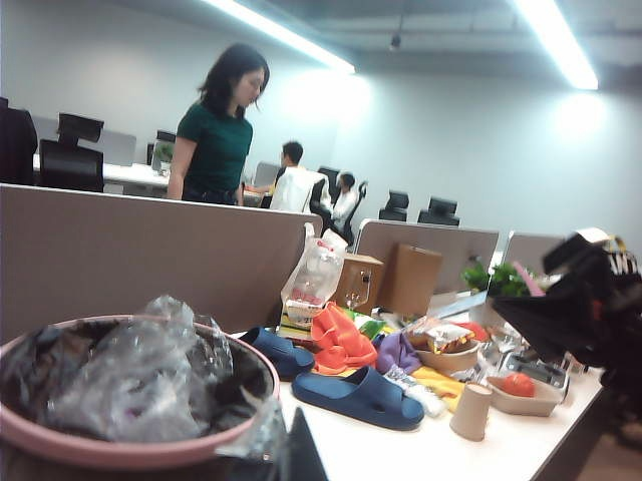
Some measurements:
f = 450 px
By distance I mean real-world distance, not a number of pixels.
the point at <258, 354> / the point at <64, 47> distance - 557.2 cm
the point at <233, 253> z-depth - 106.6 cm
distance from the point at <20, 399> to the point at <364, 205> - 532.1 cm
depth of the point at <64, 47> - 484.4 cm
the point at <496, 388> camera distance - 113.5 cm
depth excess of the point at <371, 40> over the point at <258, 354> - 488.5 cm
